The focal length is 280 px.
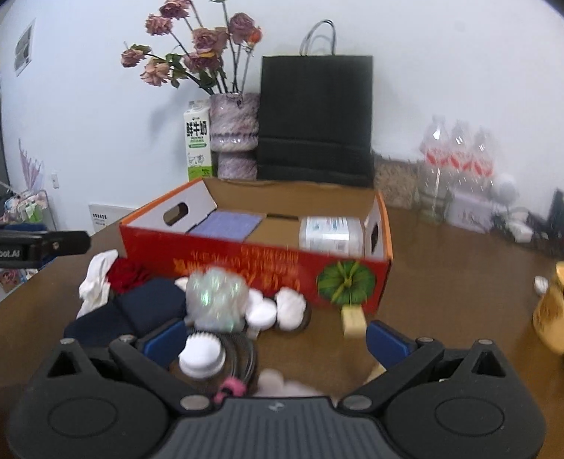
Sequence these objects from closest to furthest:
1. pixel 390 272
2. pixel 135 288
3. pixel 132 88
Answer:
pixel 135 288
pixel 390 272
pixel 132 88

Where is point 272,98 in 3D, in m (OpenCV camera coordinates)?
(-0.020, -0.296, 0.577)

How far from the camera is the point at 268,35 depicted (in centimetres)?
60.5

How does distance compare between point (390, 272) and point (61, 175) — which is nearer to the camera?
point (390, 272)

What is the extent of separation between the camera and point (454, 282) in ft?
1.07

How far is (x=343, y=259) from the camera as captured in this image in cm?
25.2

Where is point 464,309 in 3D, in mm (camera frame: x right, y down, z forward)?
(228, 93, 277)

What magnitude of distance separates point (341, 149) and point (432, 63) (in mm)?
335

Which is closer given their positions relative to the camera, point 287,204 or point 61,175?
point 287,204

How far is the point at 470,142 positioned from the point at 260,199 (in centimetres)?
51.8

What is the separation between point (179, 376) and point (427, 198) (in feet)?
1.79

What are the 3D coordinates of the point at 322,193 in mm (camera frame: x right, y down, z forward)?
(70, -62, 468)

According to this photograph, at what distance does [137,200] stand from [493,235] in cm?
118.4

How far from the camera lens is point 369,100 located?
0.50m

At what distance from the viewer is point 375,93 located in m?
0.59

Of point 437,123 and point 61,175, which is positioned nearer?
point 437,123

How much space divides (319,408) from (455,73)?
0.73m

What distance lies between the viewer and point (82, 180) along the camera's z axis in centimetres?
110.2

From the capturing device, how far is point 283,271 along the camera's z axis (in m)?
0.28

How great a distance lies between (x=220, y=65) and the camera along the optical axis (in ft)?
1.75

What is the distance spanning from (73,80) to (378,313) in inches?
58.43

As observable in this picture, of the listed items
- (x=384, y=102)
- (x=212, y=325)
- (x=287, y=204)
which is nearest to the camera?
(x=212, y=325)

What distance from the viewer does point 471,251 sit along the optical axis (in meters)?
0.41
